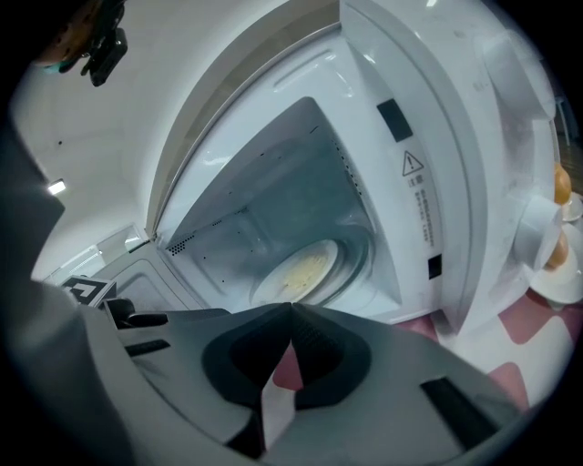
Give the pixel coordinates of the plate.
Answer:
(329, 255)

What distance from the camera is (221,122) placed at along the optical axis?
0.074 metres

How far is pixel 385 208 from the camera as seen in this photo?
0.070 metres

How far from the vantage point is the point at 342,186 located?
0.957ft

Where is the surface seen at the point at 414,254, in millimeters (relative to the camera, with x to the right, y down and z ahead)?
(83, 14, 73)

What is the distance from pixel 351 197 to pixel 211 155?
28.8cm

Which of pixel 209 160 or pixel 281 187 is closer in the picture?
pixel 209 160

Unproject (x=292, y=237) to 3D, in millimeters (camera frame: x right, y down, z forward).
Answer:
(6, 13, 399)

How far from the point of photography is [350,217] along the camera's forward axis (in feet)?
1.022

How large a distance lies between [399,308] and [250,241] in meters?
0.367

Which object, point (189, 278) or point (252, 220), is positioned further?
point (252, 220)

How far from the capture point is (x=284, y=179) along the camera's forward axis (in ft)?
1.074

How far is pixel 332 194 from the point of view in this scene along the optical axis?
0.308 meters

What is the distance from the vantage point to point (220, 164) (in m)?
0.089

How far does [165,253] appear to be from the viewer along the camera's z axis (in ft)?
0.607

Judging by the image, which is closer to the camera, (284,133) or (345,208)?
(284,133)

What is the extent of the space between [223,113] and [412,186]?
127 millimetres
